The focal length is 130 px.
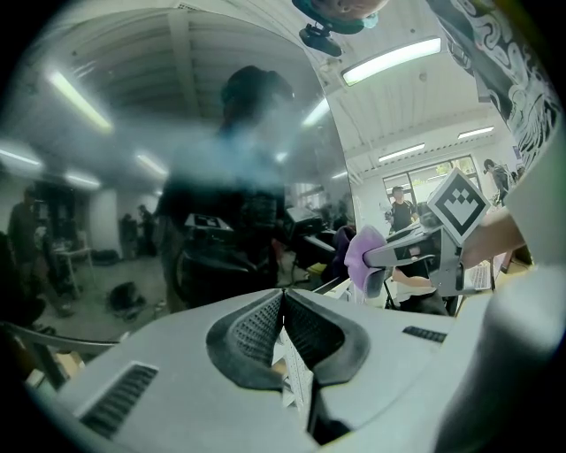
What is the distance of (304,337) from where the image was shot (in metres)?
0.075

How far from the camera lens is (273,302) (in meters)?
0.093

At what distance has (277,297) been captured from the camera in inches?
3.79

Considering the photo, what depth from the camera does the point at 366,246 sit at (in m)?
0.200

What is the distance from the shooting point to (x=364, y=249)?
20.0 centimetres

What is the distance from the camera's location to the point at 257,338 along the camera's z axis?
0.074m

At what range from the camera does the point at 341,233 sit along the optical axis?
236 millimetres

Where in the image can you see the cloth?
[359,251]

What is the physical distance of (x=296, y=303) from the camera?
8.9cm
